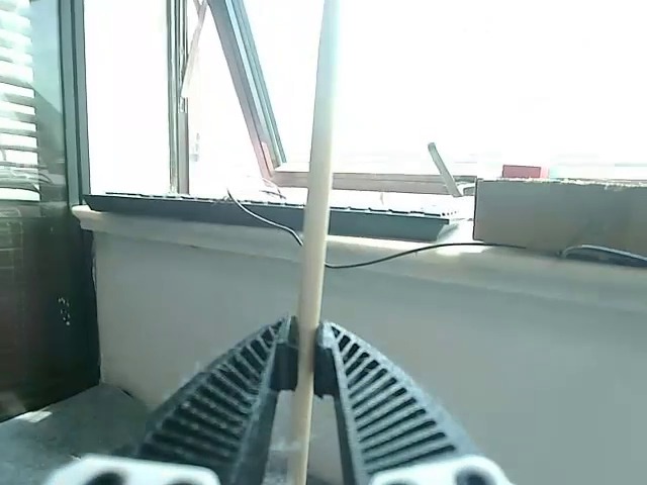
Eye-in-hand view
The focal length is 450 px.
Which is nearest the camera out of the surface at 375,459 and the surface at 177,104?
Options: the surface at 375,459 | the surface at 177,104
the surface at 375,459
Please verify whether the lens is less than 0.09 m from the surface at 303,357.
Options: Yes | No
No
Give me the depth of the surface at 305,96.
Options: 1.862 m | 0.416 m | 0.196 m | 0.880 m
0.880 m
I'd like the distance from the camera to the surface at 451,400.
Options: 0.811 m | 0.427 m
0.427 m
